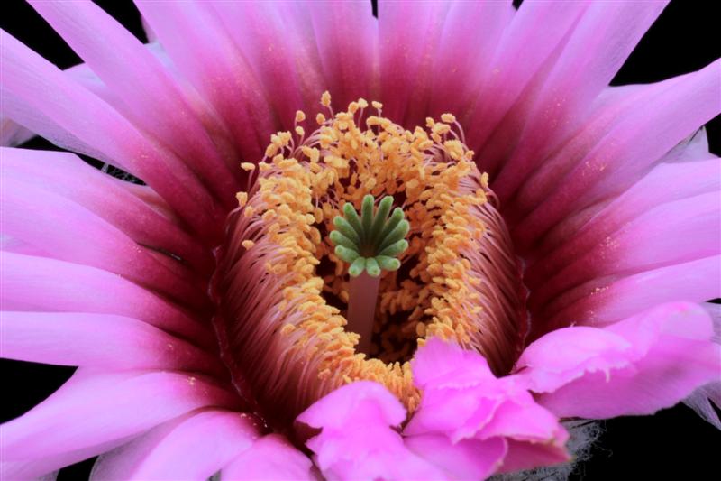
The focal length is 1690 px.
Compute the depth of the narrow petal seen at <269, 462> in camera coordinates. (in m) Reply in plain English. 0.138 meters, roughly.
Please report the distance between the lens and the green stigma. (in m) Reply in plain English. Estimated at 0.159 meters.
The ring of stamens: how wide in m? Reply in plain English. Maybe 0.030 meters.
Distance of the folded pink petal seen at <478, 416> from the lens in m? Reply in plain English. It's roughly 0.134 meters from the lens.
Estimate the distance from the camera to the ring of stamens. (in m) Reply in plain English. About 0.161 meters from the camera.
